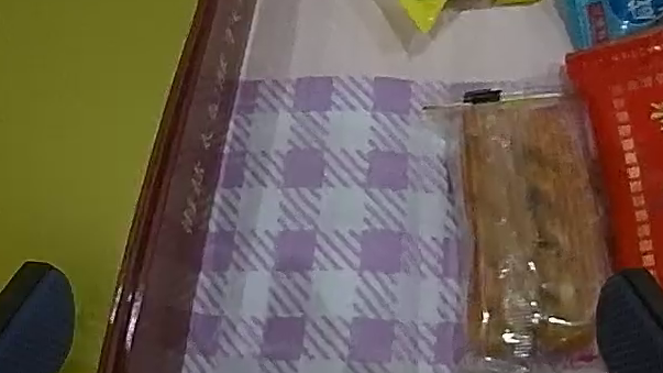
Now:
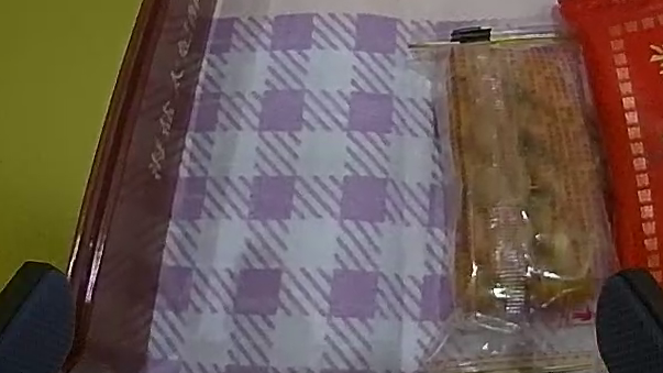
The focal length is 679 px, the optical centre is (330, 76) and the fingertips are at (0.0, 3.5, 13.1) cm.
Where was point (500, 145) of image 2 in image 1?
[509, 200]
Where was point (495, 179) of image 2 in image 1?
[504, 233]
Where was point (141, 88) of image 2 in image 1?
[177, 144]
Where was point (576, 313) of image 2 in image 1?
[581, 355]
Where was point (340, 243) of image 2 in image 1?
[359, 293]
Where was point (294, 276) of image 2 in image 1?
[316, 324]
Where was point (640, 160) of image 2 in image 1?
[641, 212]
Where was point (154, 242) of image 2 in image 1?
[185, 292]
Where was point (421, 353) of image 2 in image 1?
out of view
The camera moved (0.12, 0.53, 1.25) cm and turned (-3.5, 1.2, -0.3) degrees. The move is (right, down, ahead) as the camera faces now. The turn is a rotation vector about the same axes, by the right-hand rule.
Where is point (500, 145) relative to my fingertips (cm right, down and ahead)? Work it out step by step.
Same point in image 1: (509, 200)
Lens distortion: too large to triangulate
Depth by eye ≈ 17.0 cm
Right of the camera ≈ 4.4 cm
Down from the camera ≈ 1.8 cm
Offset = (right, down, depth) - fingertips = (4.4, 1.8, 17.0) - (0.0, 3.5, 13.1) = (4.4, -1.7, 3.9) cm
Between the fingers? no
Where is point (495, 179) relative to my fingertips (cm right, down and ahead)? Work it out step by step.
Same point in image 1: (504, 233)
Lens distortion: too large to triangulate
Depth by eye ≈ 16.7 cm
Right of the camera ≈ 4.2 cm
Down from the camera ≈ 2.6 cm
Offset = (right, down, depth) - fingertips = (4.2, 2.6, 16.7) - (0.0, 3.5, 13.1) = (4.2, -0.9, 3.6) cm
Between the fingers? no
